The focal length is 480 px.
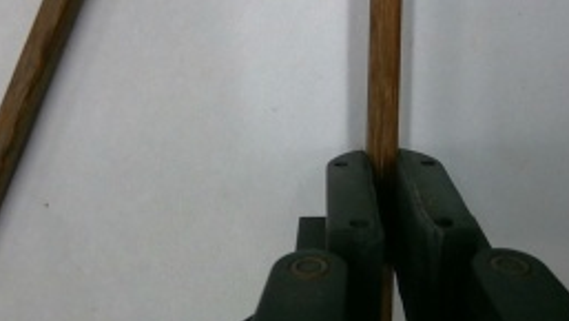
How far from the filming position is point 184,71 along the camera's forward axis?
0.11 metres

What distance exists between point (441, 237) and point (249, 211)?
5.9 centimetres

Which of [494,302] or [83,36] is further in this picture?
[83,36]

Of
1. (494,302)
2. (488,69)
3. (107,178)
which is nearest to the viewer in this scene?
(494,302)

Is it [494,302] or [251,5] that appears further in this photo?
[251,5]

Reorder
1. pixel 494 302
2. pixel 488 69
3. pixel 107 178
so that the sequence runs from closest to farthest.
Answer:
1. pixel 494 302
2. pixel 488 69
3. pixel 107 178

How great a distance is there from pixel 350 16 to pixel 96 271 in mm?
89

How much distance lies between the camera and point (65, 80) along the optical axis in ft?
0.39

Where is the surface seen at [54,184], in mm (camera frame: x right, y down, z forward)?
(-56, 6, 125)

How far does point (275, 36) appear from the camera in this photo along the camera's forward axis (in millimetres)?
108

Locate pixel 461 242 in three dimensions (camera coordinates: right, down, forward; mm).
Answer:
(26, 12, 68)

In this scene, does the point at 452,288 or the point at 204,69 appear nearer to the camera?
the point at 452,288

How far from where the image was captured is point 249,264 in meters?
0.12

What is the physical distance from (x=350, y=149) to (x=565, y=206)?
52 mm

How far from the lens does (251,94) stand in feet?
0.37

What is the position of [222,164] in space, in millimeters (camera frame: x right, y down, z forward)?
(-14, 1, 116)

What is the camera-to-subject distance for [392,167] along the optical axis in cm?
9.8

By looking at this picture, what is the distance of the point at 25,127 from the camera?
0.12m

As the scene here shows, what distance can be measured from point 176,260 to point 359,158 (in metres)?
0.06

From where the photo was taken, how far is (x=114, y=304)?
0.13m

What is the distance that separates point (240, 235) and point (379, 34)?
58mm

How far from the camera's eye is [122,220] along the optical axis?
12.4 centimetres

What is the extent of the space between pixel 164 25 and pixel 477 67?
7.0 cm
